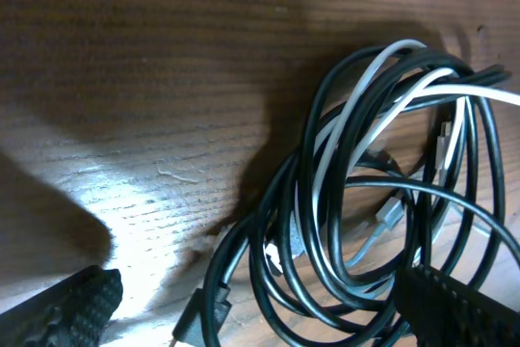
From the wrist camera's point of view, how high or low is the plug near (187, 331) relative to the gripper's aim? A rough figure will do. 23 millimetres down
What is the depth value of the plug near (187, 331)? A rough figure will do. around 106 millimetres
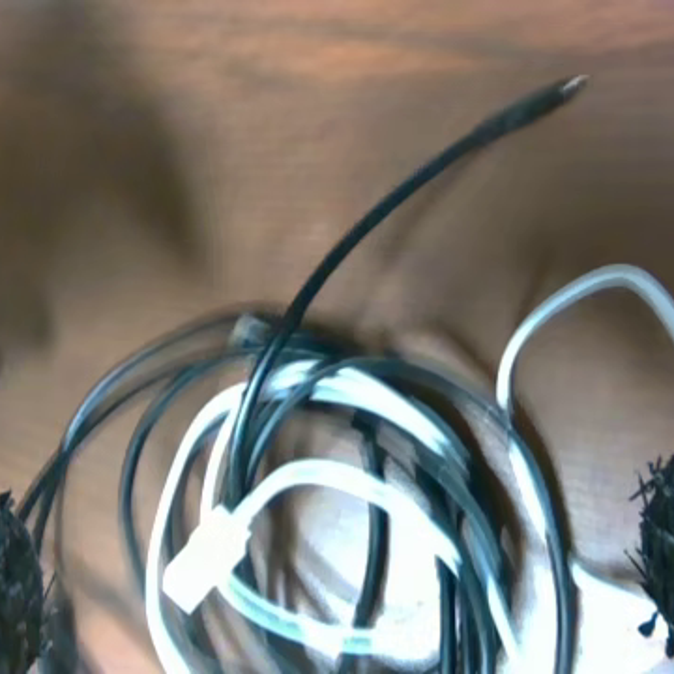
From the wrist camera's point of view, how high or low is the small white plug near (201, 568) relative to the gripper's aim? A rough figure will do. 79 millimetres down
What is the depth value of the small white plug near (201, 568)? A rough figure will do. around 196 millimetres
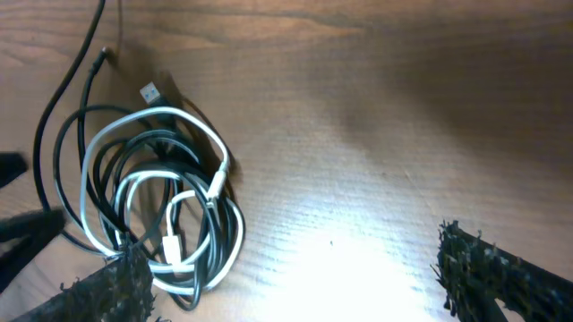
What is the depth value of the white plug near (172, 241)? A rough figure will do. around 231 millimetres
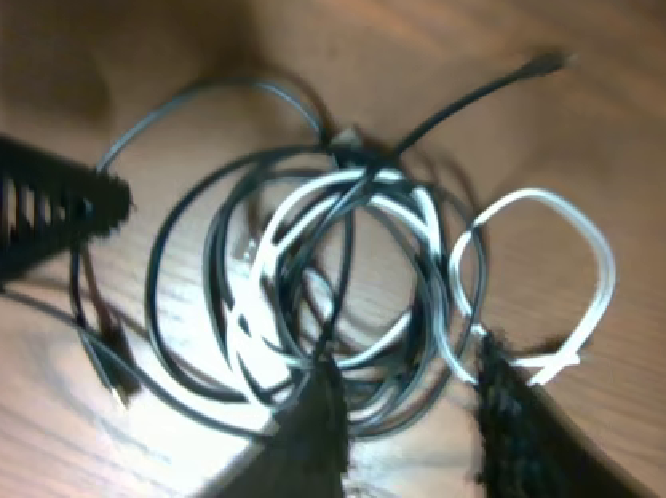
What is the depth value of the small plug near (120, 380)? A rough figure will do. around 280 millimetres
